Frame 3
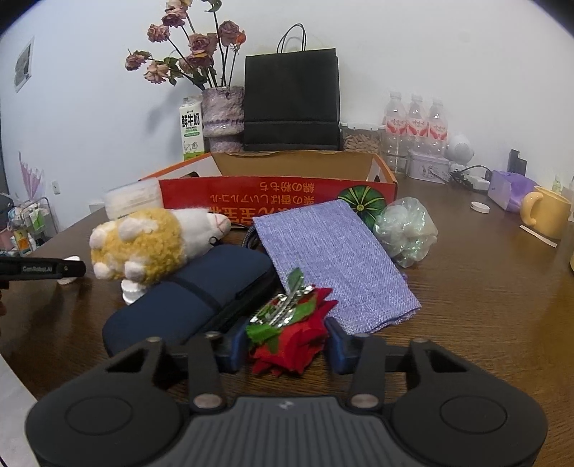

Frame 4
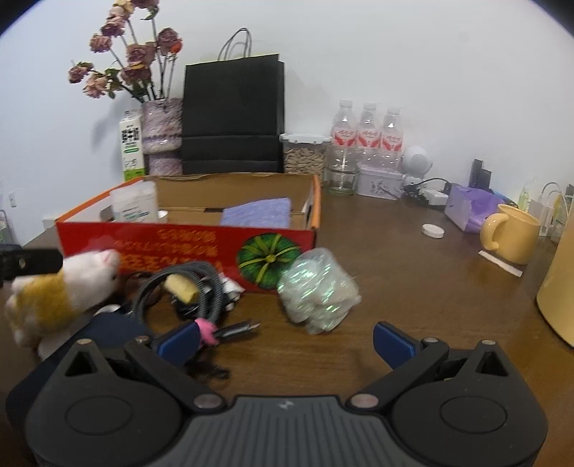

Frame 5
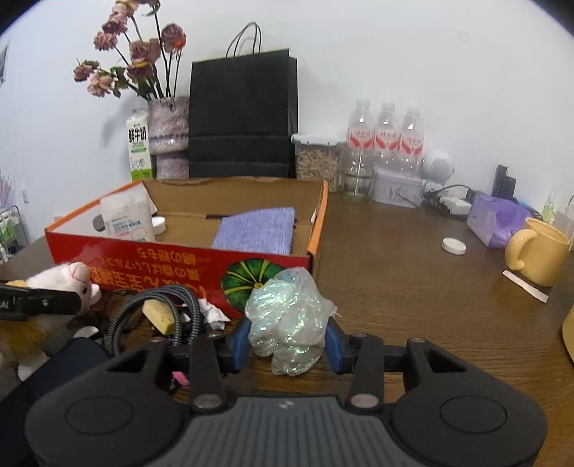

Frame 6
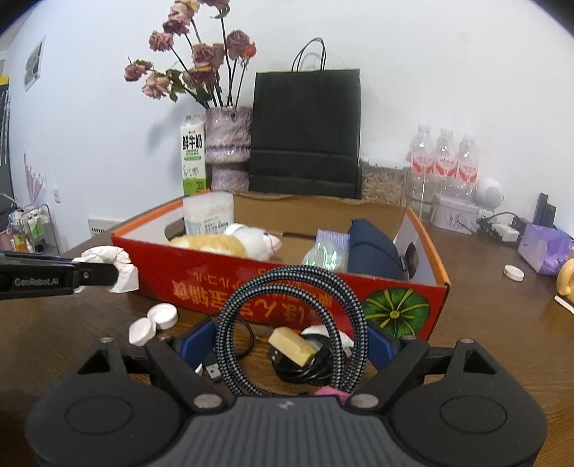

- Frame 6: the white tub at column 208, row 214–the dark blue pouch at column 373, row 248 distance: 20.1 cm.
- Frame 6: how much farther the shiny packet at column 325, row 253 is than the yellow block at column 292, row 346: 7.7 cm.
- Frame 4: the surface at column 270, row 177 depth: 42.1 cm.
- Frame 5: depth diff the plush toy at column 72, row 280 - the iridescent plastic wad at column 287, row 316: 3.8 cm.
